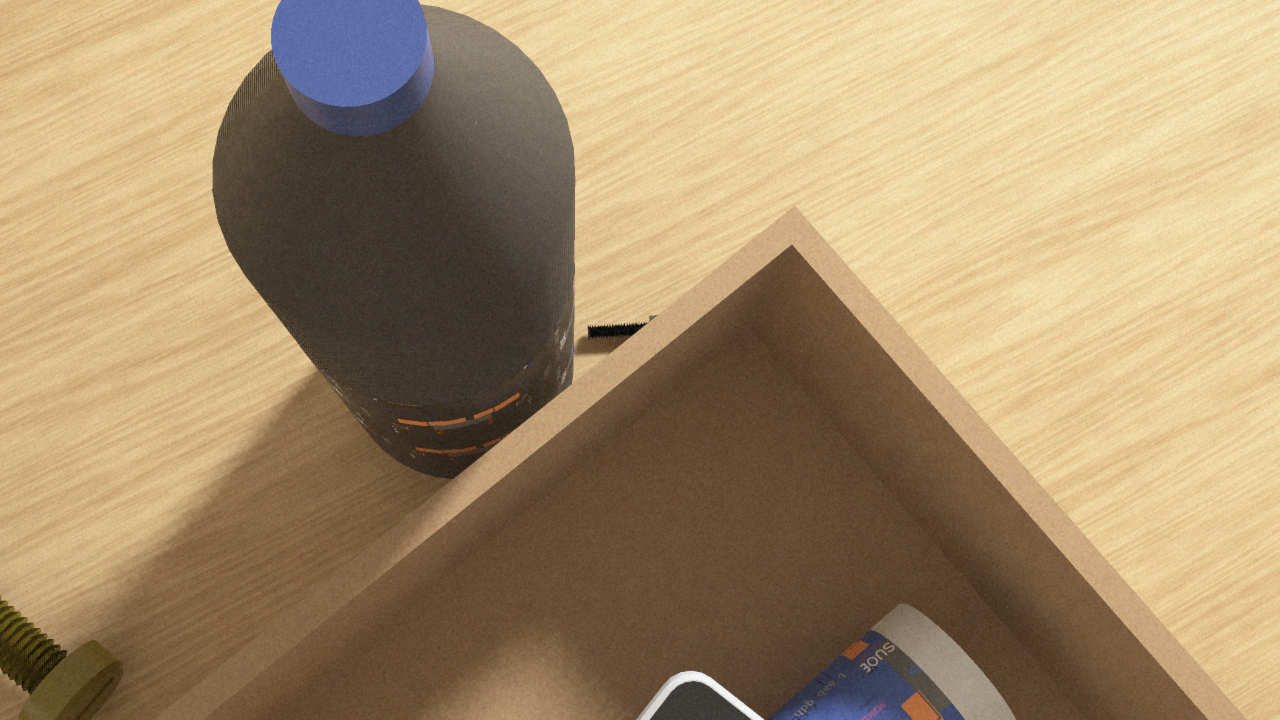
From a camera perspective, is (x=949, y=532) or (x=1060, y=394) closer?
(x=949, y=532)

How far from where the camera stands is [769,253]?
489 millimetres

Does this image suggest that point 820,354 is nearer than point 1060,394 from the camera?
Yes

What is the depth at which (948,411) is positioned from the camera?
48.1 centimetres

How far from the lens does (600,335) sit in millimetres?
598

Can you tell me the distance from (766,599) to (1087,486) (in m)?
0.135

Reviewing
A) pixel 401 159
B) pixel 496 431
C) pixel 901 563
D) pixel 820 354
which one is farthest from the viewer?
pixel 901 563

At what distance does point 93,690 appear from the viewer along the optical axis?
1.767ft

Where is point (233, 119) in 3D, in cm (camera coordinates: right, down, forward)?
(-9.6, -5.7, 36.0)

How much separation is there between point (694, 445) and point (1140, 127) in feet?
0.756

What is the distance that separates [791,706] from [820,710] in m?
0.014

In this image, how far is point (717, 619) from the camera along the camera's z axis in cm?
57.9

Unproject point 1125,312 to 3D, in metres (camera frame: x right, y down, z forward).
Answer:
(0.196, -0.019, 0.616)

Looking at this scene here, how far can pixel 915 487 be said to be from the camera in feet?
1.836

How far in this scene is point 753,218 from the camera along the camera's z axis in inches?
24.30

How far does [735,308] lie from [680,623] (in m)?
0.131

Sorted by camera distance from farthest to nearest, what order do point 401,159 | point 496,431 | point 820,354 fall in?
point 820,354 > point 496,431 > point 401,159

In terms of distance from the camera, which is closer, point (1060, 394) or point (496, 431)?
point (496, 431)

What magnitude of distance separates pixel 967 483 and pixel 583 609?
0.158m

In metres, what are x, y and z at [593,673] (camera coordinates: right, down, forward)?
(-0.017, 0.118, 0.573)

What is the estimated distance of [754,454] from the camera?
594 mm

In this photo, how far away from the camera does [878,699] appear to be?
1.700ft

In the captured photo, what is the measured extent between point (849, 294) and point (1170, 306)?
0.645 feet
